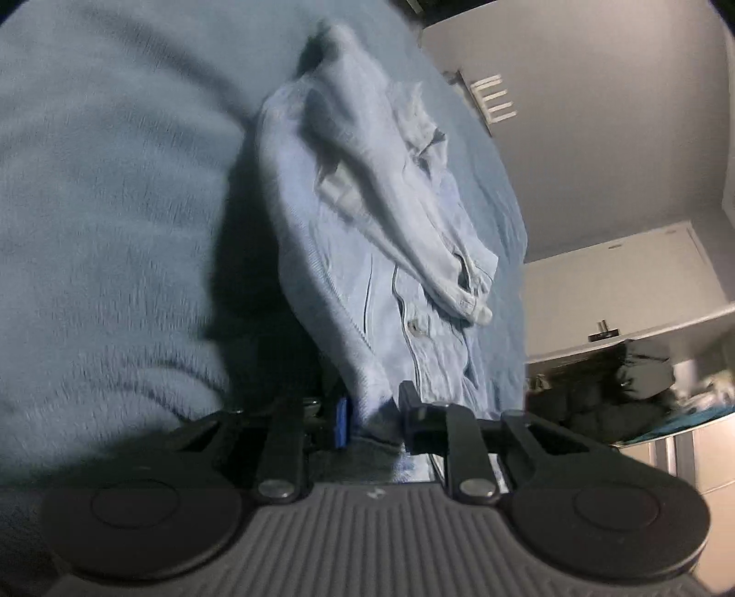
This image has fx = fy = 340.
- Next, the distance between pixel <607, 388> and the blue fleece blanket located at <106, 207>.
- approx. 1.94m
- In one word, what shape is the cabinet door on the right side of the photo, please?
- Rectangular
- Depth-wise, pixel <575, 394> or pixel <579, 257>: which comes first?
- pixel <575, 394>
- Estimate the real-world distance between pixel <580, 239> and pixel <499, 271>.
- approx. 1.90m
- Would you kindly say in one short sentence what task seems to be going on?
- A denim garment lying on a blanket is being gripped, perhaps to fold or move it.
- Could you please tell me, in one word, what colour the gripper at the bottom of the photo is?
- Black
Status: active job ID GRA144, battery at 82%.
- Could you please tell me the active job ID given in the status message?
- Job ID GRA144
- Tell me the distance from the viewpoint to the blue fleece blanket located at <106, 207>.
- approx. 0.13m
